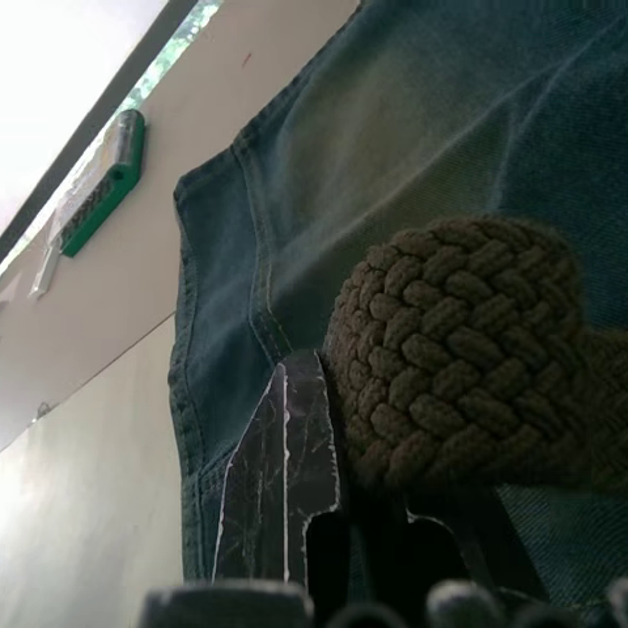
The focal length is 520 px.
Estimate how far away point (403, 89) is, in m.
0.233
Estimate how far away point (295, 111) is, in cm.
30.2
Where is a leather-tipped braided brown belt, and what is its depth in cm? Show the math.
Location: (474, 378)
Endpoints: (518, 483), (532, 223)
Size in pixels = √((532 − 518)² + (483 − 223)²) = 260 px
True size ≈ 3.1 cm
Depth = focal length × true size ÷ size in pixels = 520 × 3.1 ÷ 260 = 6.2 cm
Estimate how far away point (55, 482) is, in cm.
35.6
